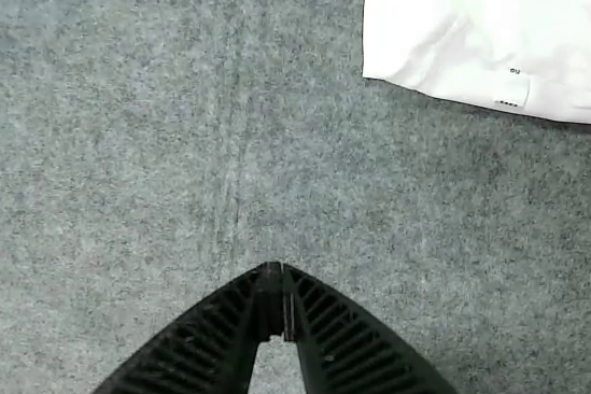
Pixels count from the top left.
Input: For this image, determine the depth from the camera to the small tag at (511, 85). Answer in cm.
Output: Its depth is about 21.8cm.
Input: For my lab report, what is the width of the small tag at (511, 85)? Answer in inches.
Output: 0.6in, roughly.
